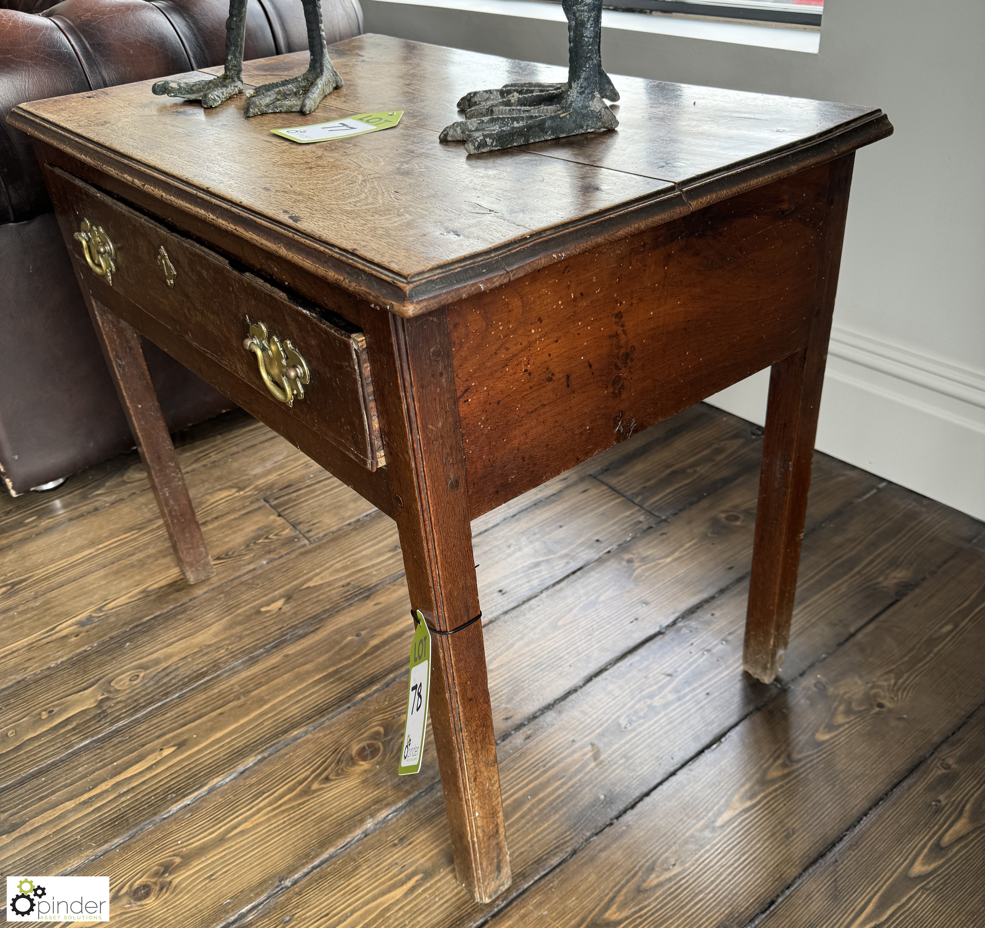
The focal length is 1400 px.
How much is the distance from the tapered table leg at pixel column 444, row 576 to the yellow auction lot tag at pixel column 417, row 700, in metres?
0.17 m
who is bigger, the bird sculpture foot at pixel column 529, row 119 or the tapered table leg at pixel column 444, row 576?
The tapered table leg
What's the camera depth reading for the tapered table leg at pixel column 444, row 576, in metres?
1.38 m
